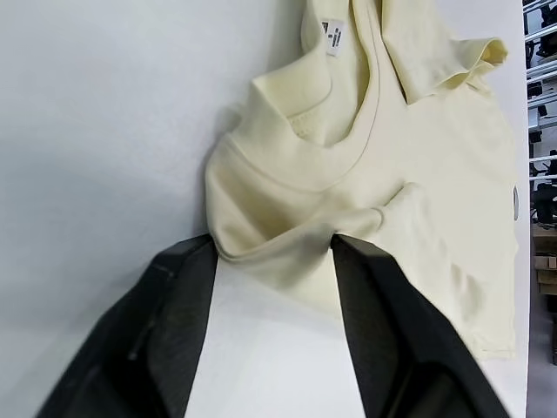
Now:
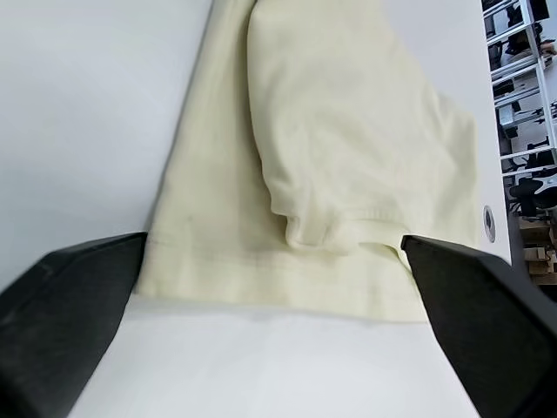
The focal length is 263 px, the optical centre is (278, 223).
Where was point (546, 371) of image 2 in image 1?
on the gripper
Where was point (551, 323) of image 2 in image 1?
on the gripper
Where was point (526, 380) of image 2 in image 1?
on the gripper
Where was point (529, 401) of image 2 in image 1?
on the gripper
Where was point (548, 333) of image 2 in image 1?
on the gripper
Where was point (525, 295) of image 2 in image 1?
on the gripper
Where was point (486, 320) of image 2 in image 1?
on the gripper
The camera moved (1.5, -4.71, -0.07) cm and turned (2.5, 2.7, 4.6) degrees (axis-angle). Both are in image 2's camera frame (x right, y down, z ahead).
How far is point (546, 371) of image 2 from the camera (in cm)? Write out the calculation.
In image 1: it moves with the camera, so can't triangulate
Depth: about 4.6 cm
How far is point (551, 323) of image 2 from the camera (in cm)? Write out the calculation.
In image 1: it moves with the camera, so can't triangulate
Depth: about 4.7 cm
